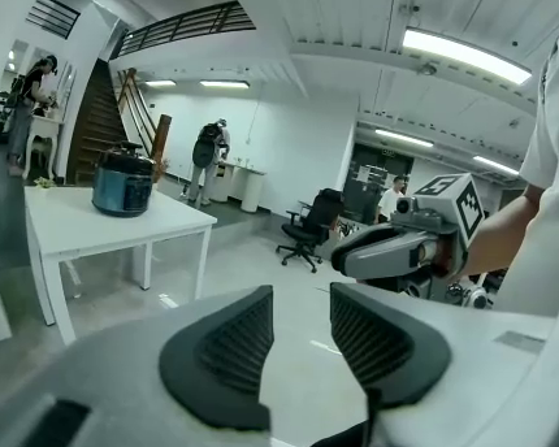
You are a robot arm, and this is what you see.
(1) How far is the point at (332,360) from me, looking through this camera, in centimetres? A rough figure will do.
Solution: around 124 cm
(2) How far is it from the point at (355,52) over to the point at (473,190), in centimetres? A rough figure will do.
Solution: around 261 cm
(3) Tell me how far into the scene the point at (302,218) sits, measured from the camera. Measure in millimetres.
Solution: around 3025 mm
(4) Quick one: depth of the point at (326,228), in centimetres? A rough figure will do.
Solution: around 254 cm
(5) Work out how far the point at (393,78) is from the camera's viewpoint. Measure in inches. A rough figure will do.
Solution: around 80 in
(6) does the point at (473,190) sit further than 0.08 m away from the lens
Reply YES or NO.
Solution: YES
